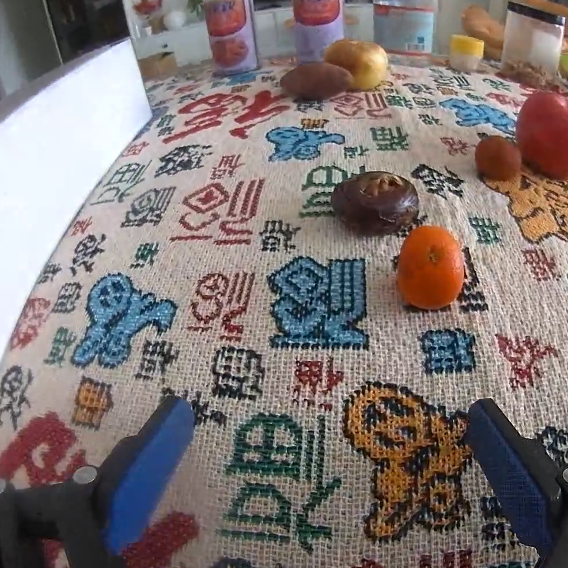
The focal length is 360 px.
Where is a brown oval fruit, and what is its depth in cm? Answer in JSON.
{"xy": [371, 201], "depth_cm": 16.0}
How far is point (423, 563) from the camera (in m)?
0.086
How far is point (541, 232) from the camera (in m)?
0.172
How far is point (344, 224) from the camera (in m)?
0.181
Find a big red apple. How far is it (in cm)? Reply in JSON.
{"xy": [557, 136], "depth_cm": 17.7}
